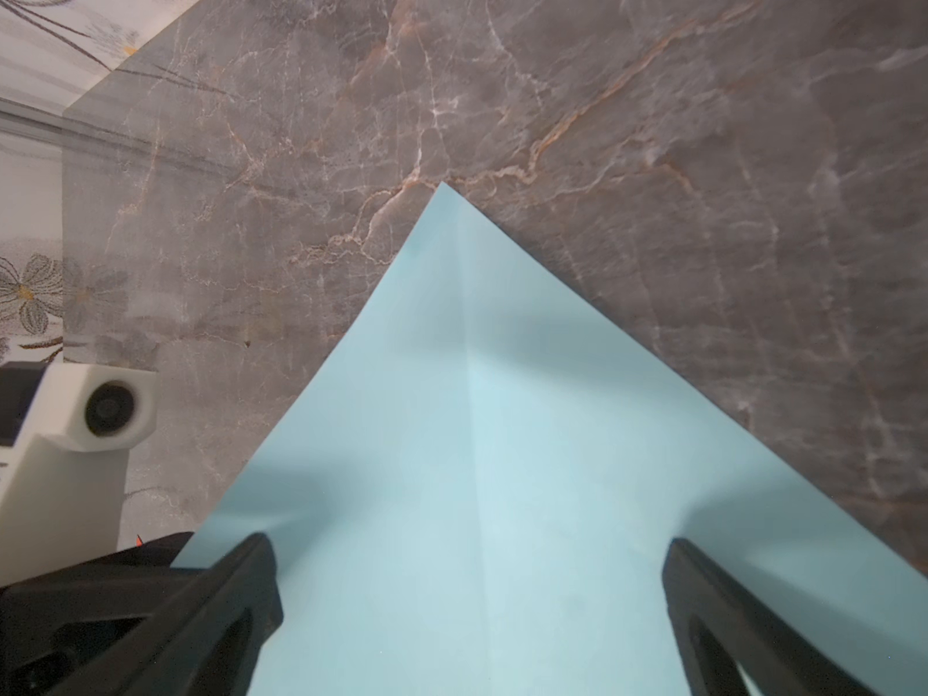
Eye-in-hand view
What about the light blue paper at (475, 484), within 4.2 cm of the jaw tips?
yes
